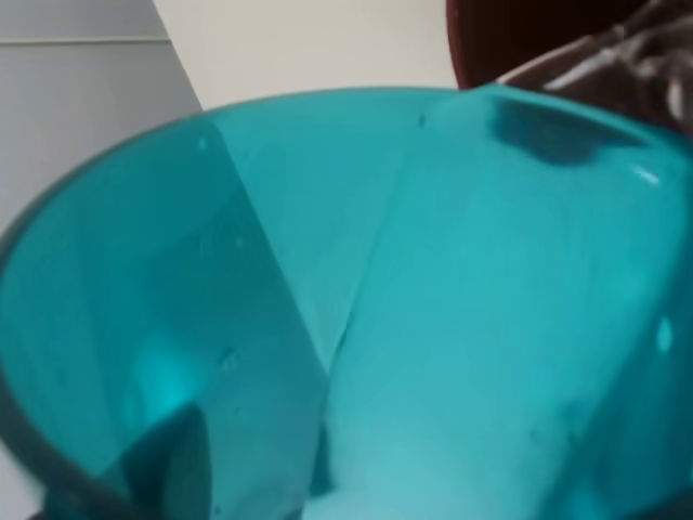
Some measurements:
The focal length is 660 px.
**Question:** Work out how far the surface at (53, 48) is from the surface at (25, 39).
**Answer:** 1.9cm

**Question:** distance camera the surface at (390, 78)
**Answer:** 30.1cm

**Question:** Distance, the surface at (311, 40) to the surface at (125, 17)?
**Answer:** 23.6cm

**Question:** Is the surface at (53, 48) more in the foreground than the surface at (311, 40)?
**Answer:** no

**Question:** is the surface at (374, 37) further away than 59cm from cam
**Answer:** no

